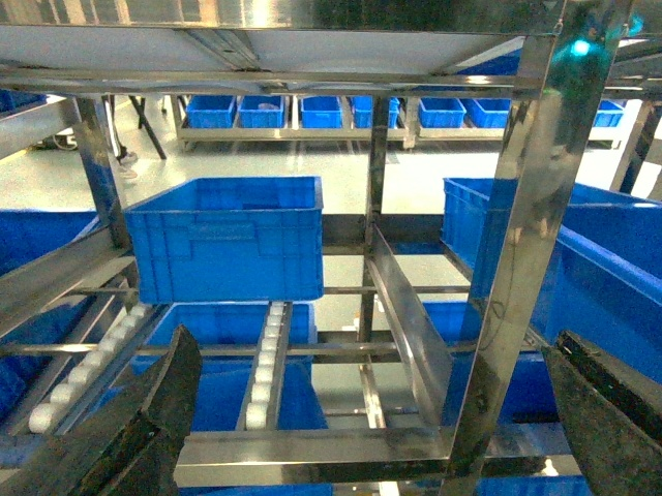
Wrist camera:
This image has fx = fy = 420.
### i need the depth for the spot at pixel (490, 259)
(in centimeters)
30.6 centimeters, roughly.

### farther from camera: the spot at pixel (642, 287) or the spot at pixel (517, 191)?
The spot at pixel (642, 287) sits farther back.

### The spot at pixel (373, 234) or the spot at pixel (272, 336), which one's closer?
Closer: the spot at pixel (272, 336)

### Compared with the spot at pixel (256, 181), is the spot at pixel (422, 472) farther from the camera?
No.

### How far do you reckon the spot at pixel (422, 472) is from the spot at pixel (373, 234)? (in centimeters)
68.5 centimeters

